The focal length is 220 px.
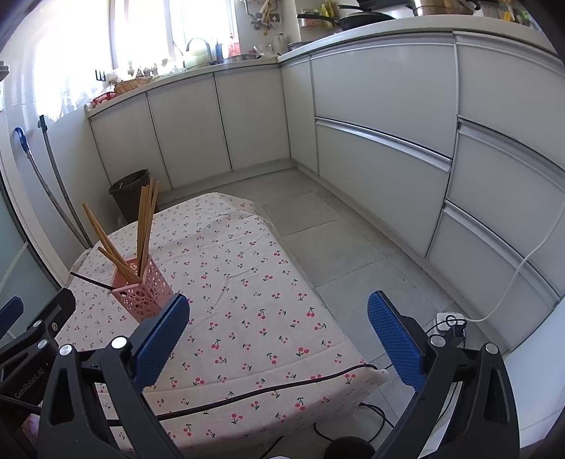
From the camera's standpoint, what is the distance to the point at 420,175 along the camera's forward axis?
531mm

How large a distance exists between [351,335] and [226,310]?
0.37m

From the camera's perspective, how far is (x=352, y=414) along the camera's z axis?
34.8cm

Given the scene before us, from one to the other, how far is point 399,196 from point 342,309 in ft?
1.31

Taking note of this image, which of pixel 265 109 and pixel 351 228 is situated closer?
pixel 351 228

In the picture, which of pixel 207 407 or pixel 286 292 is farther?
pixel 286 292

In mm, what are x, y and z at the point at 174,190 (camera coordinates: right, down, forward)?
(-687, -251, 1289)

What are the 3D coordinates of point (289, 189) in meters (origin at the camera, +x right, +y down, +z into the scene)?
(0.042, -0.229, 1.267)

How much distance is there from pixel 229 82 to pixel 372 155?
0.93 metres

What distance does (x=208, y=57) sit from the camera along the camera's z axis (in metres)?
1.20

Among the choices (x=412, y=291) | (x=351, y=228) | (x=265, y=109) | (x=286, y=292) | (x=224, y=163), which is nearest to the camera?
(x=286, y=292)

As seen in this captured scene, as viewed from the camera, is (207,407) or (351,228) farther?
(351,228)

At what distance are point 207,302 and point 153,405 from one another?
0.21 m

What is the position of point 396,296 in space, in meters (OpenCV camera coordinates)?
(0.356, 0.205, 0.606)

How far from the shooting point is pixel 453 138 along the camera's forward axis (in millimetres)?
379

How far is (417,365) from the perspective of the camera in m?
0.06

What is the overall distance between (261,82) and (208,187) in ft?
2.46

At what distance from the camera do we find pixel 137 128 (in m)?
0.99

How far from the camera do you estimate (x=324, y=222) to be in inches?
38.07

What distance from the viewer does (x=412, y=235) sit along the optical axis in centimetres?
63.3

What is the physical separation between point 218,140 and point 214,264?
40.69 inches

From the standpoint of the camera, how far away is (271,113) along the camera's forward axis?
125.1 centimetres

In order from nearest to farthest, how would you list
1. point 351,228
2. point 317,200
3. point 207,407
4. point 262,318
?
point 207,407
point 262,318
point 351,228
point 317,200
